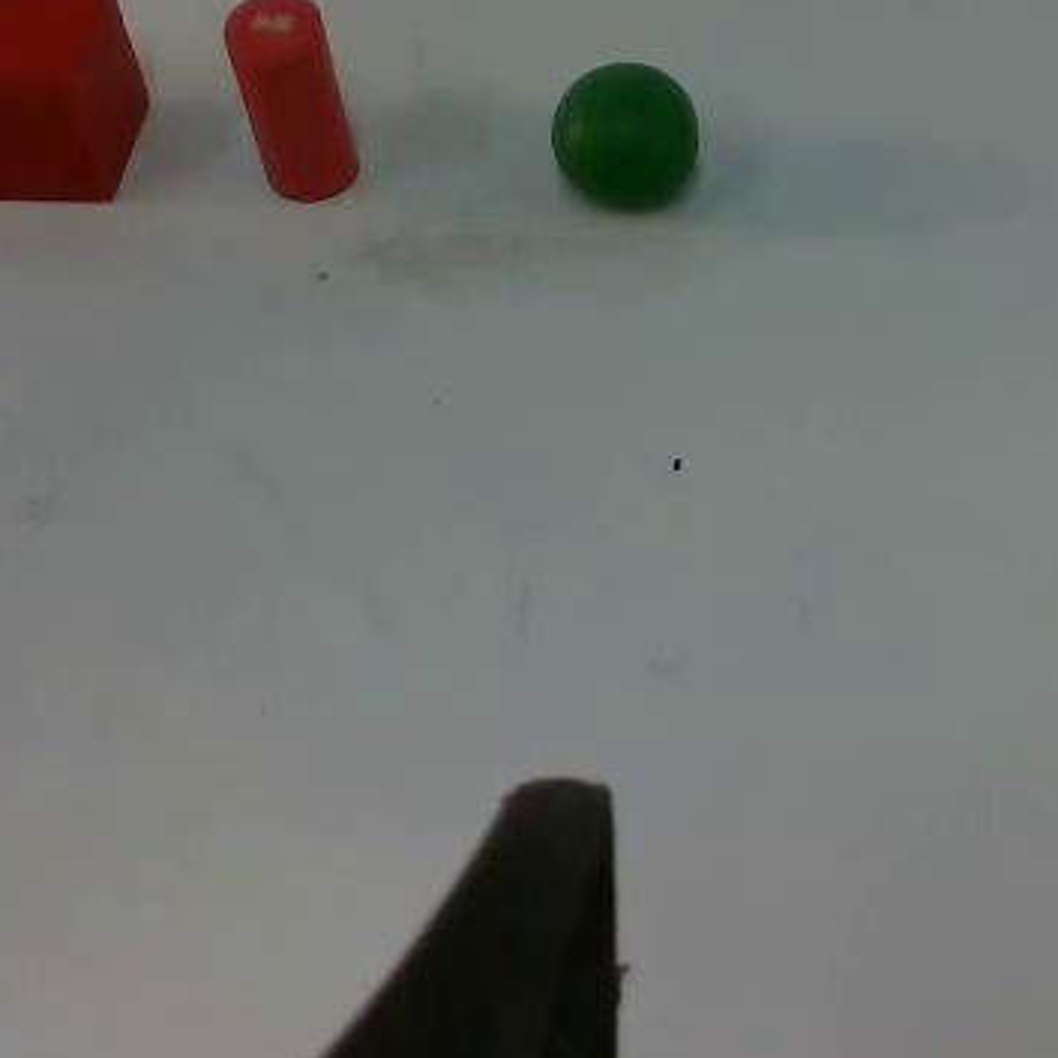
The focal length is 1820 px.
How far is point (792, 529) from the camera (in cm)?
48.2
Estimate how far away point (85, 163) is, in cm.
56.5
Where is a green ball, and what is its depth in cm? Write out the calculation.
Position in the image: (624, 133)
Edge pixels: (552, 137), (699, 137)
Size in the image = 699 - 552 = 147 px
Physical size ≈ 4.4 cm
Depth = focal length · physical size / size in the image = 1820 · 4.4 / 147 = 54.5 cm
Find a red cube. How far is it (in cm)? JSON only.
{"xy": [22, 85], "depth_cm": 54.1}
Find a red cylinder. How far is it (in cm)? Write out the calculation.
Position in the image: (289, 97)
Edge pixels: (248, 110), (341, 84)
Size in the image = √((341 - 248)² + (110 - 84)²) = 97 px
Physical size ≈ 2.8 cm
Depth = focal length · physical size / size in the image = 1820 · 2.8 / 97 = 52.5 cm
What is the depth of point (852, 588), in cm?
46.8
